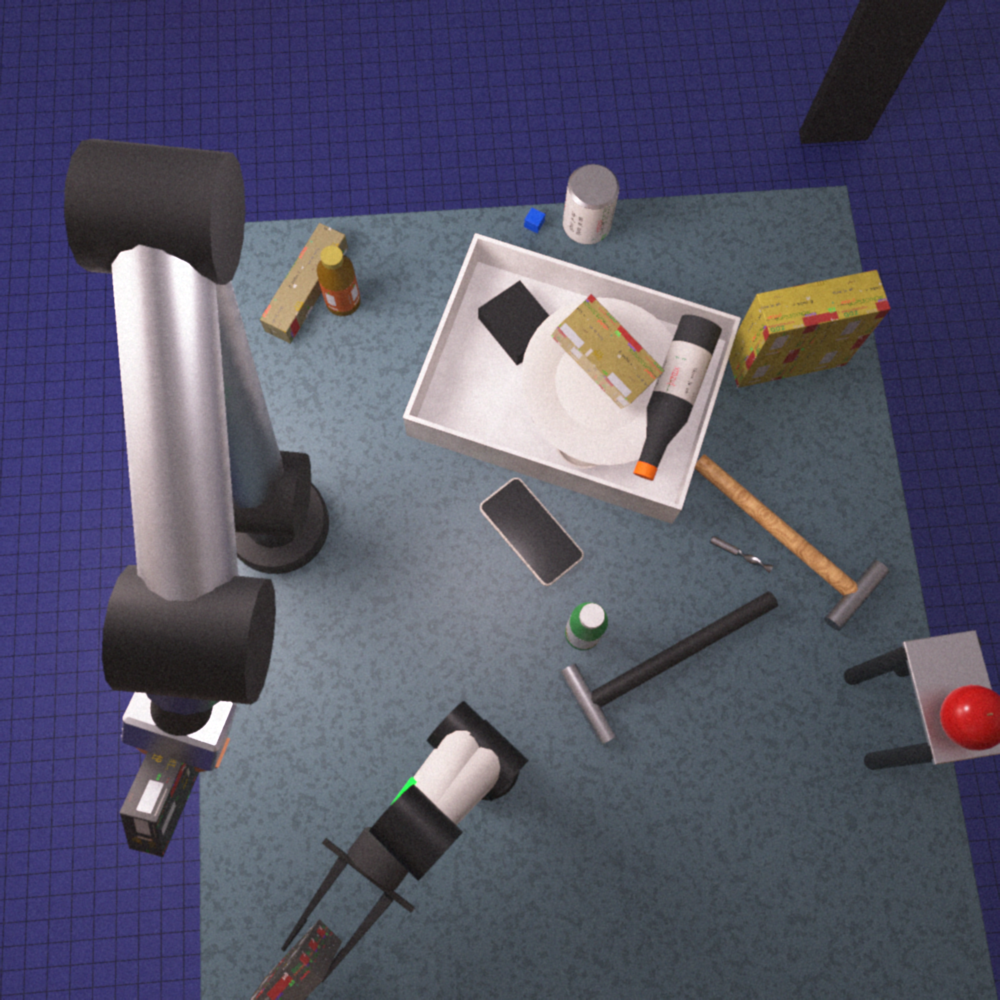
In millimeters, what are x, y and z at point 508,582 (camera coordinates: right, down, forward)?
(12, 115, 1561)

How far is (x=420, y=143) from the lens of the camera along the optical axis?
2684 millimetres

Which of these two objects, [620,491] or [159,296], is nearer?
[159,296]

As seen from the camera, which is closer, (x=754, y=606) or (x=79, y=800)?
(x=754, y=606)

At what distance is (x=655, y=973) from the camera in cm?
142.4

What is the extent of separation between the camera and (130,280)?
36.21 inches

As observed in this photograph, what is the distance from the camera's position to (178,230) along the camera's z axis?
90.5 centimetres

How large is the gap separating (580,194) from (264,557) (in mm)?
680

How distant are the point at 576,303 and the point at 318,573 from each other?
0.523 metres

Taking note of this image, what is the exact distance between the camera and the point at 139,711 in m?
1.068

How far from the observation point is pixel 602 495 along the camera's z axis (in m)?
1.573

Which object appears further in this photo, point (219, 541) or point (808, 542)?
point (808, 542)

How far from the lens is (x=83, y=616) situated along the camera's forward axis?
7.729ft

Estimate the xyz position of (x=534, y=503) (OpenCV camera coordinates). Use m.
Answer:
(0.049, 0.005, 1.584)

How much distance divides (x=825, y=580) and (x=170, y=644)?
3.172 feet

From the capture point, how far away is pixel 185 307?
92.5 cm

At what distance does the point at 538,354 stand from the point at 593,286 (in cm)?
15.6
